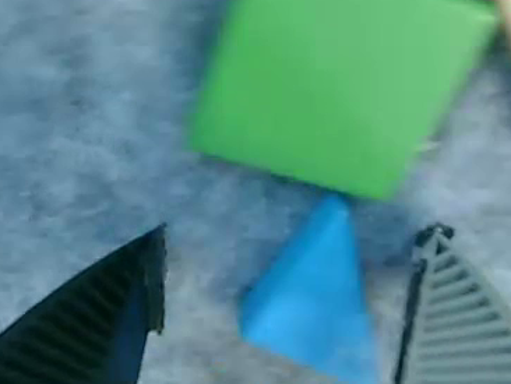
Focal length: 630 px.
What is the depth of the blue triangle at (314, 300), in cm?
12.0
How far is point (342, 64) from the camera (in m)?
0.09
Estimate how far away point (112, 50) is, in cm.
10.4
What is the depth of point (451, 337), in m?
0.09
